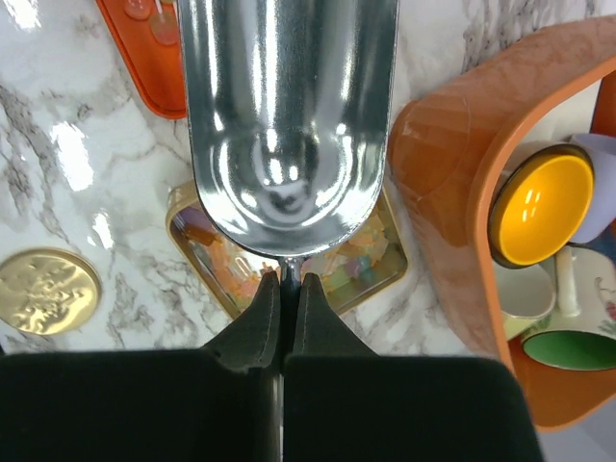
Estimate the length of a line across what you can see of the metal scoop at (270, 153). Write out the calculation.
Real size ≈ 5.5 cm
Edge pixels: (192, 153), (384, 153)
Size in the image = 384 - 192 = 192 px
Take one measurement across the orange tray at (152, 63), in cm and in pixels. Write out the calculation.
Real size ≈ 3.3 cm
Edge pixels: (127, 65), (167, 46)
Size in the image = sqrt((167 - 127)^2 + (65 - 46)^2) = 44 px
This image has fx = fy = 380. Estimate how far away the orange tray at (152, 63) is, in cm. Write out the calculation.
Distance = focal length * real size / size in the image = 380 * 3.3 / 44 = 28.5 cm
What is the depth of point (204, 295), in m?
0.39
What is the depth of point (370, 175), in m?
0.11
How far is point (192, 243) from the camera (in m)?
0.35
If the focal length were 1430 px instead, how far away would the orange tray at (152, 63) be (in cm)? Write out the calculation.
Distance = focal length * real size / size in the image = 1430 * 3.3 / 44 = 107.2 cm
